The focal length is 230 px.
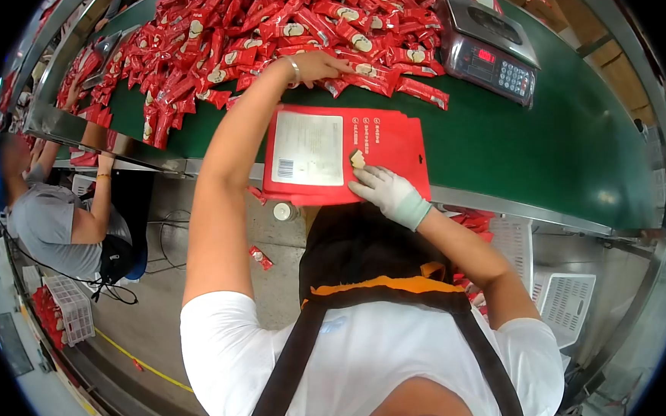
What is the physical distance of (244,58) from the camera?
442 mm

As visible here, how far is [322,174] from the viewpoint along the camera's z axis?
476 mm

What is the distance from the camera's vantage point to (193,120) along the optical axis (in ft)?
1.677

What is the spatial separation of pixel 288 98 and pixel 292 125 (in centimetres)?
9.9

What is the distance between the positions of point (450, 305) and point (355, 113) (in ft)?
1.408

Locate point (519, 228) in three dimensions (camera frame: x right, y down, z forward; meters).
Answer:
(0.815, 0.085, 0.781)

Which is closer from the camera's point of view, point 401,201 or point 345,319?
point 345,319

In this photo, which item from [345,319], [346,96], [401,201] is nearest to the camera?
[345,319]

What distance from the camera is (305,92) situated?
1.671 feet

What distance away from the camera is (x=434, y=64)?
1.620 ft

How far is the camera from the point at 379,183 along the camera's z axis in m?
0.424

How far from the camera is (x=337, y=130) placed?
49.5 cm

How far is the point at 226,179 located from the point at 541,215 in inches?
31.45

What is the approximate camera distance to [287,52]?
0.446 metres

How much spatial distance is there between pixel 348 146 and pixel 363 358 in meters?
0.416

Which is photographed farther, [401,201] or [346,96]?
[346,96]

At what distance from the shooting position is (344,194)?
474 millimetres

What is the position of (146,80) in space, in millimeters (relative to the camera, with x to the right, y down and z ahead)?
(-621, -428, 502)

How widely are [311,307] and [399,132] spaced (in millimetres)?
412

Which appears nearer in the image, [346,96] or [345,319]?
[345,319]

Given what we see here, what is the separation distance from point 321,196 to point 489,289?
373 millimetres

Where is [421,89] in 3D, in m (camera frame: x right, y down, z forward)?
(0.213, -0.288, 0.486)

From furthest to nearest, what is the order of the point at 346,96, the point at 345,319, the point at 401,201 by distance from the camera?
the point at 346,96
the point at 401,201
the point at 345,319
